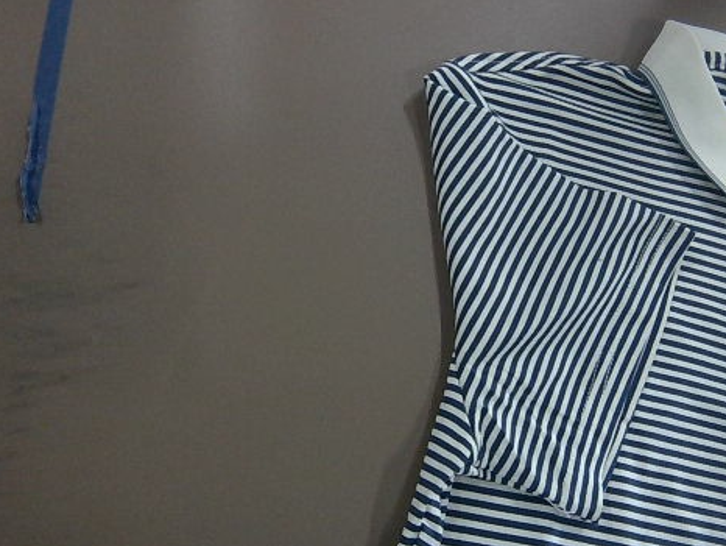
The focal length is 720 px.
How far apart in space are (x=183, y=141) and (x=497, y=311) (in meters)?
0.171

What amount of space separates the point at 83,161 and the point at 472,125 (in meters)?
0.188

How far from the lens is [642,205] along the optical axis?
1.292 ft

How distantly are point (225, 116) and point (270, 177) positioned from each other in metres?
0.037

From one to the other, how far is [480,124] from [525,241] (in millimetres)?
65

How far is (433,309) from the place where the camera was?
0.354 metres

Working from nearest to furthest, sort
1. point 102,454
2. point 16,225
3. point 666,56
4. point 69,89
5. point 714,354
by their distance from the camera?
point 102,454 → point 16,225 → point 69,89 → point 714,354 → point 666,56

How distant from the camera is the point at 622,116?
1.340ft

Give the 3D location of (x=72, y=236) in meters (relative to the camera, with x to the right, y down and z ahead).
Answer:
(-0.127, -0.016, 0.328)

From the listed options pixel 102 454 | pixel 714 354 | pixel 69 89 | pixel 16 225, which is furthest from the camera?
pixel 714 354

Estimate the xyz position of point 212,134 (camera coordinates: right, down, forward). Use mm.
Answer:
(-71, -66, 355)

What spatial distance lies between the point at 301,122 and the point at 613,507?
0.241 m

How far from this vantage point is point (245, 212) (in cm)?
34.7

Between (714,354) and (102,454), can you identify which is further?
(714,354)

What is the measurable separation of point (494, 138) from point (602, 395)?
0.143m

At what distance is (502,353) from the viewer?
0.345m

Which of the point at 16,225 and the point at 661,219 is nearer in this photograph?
the point at 16,225

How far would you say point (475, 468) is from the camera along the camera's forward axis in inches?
12.82

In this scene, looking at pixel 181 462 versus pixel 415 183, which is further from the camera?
pixel 415 183

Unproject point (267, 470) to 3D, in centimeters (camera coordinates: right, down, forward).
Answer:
(-4.1, 8.5, 31.4)

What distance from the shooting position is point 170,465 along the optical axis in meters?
0.308

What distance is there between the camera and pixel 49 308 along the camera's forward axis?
1.041 ft

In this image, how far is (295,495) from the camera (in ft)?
1.030
